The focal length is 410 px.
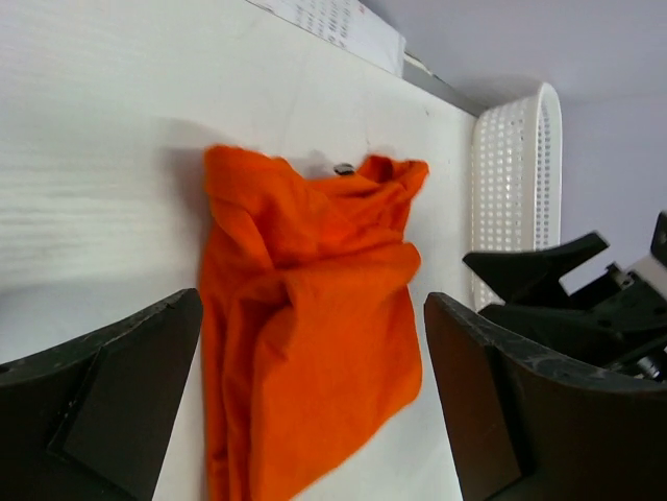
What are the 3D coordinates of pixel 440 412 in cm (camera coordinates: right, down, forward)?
(14.5, 20.0, 51.4)

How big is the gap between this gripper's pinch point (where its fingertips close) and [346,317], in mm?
125

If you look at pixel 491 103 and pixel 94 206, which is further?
pixel 491 103

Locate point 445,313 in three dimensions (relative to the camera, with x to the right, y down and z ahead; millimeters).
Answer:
(36, 18, 124)

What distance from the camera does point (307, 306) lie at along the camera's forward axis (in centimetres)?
20.2

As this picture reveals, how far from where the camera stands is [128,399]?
0.098 m

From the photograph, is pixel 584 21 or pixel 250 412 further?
pixel 584 21

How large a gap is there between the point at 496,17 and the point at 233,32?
278 mm

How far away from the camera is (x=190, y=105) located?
205mm

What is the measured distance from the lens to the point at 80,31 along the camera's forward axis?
0.535 feet

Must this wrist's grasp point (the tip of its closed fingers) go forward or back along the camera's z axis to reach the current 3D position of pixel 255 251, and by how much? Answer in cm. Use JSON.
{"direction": "forward", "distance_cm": 5.4}

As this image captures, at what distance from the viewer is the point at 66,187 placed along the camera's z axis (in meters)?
0.162

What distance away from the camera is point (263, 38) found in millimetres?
242

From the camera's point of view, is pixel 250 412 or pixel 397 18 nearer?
pixel 250 412

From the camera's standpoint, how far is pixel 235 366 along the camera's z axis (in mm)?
212

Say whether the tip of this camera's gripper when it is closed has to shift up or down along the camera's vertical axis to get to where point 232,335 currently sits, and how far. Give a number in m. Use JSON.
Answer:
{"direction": "down", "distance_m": 0.025}

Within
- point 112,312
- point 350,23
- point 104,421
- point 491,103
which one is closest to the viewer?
point 104,421

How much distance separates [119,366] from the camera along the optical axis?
0.094m

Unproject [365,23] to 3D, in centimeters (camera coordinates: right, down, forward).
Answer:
(3.3, -19.4, 34.2)

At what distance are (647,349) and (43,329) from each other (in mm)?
338

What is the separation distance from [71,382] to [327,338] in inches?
7.28

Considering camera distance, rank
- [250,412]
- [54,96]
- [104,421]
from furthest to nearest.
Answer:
1. [250,412]
2. [54,96]
3. [104,421]

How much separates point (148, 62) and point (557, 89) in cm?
60.2

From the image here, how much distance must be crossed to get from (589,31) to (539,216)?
35.0cm

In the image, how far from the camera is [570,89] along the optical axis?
596mm

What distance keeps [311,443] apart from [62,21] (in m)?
0.240

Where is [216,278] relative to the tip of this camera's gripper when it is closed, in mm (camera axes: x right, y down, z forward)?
(-50, -5, 59)
